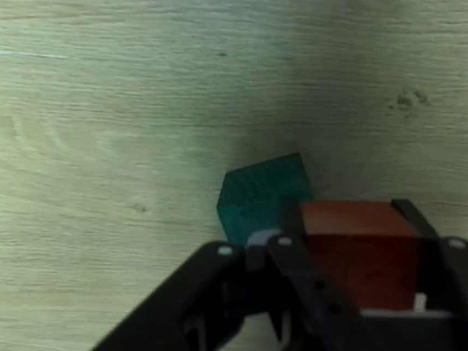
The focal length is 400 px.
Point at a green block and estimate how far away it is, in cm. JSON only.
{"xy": [269, 182], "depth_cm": 22.9}
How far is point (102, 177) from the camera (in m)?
0.270
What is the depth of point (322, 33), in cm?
23.0
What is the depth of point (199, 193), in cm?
27.3
